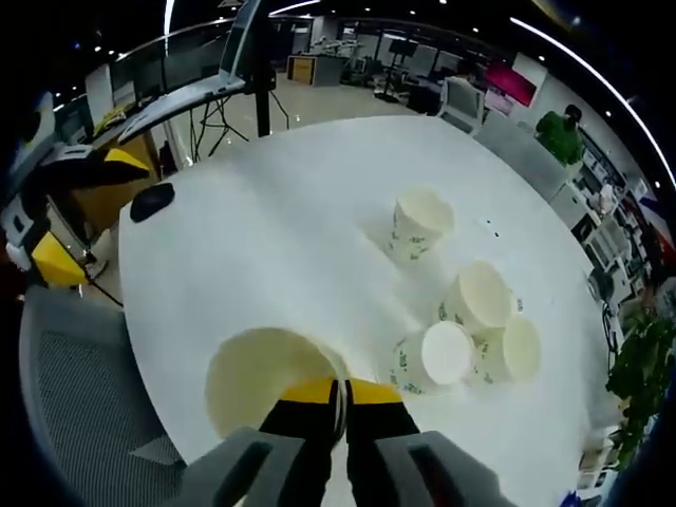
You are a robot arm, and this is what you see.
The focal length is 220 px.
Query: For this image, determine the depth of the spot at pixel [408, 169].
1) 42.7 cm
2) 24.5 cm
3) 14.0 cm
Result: 1
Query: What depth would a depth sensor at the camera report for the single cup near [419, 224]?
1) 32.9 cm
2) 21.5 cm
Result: 2
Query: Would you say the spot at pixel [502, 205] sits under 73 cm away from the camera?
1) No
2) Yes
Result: 2
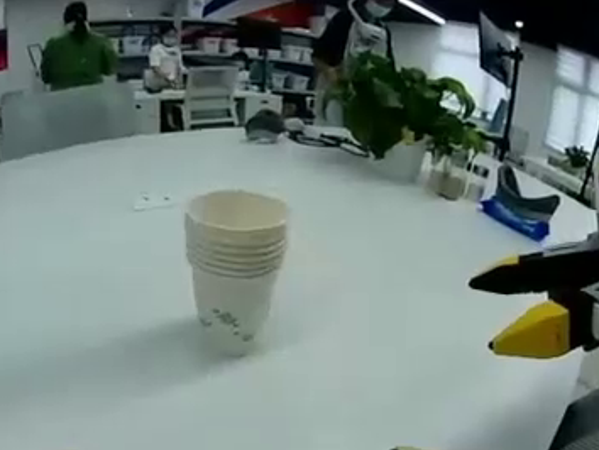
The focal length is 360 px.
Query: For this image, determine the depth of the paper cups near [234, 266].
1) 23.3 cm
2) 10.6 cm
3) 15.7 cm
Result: 1
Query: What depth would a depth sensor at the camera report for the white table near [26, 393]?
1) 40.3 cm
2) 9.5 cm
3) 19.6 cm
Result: 3
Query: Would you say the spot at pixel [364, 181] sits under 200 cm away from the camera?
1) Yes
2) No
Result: 1
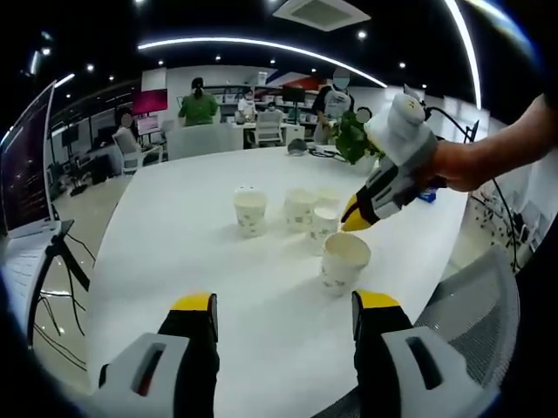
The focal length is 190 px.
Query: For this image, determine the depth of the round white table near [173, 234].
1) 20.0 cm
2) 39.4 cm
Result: 2
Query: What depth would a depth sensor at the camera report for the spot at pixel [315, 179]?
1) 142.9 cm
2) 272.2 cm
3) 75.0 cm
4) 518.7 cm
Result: 3
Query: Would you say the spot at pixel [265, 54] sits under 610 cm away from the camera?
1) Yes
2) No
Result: 1
